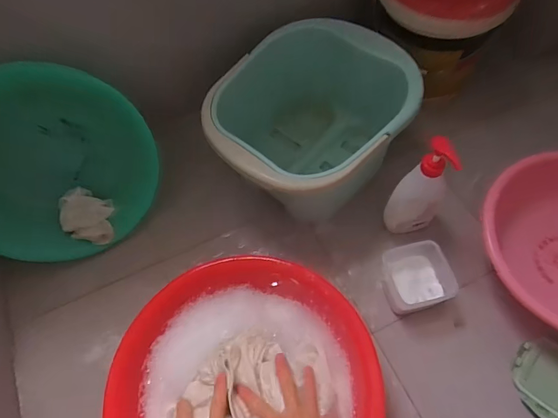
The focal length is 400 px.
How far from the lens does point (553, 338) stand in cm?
65.6

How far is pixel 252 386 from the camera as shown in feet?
1.859

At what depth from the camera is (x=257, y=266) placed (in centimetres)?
64.0

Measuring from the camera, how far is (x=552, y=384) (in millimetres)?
627

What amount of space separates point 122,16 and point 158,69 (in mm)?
113

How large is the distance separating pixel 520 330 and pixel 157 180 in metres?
0.709

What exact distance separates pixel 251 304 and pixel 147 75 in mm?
500

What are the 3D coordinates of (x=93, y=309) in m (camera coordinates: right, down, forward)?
(-0.359, 0.194, 0.765)

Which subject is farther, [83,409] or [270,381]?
[83,409]

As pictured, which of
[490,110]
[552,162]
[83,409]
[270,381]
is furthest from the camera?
[490,110]

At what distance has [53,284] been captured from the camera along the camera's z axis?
2.458 ft

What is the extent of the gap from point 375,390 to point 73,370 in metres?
0.544

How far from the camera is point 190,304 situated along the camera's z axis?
25.16 inches

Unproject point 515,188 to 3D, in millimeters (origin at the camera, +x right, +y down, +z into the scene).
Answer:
(493, -42, 824)

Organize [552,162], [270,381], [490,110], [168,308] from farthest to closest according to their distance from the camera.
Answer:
[490,110]
[552,162]
[168,308]
[270,381]

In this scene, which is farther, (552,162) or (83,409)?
(552,162)

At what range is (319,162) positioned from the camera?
2.794 feet

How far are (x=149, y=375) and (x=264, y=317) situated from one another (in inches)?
7.66

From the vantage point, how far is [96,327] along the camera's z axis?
759mm

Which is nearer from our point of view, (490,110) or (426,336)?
(426,336)

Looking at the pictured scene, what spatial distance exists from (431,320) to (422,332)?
27 mm

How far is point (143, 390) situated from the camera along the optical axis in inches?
23.44

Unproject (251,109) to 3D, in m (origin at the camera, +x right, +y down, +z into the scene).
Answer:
(-0.060, -0.216, 0.858)
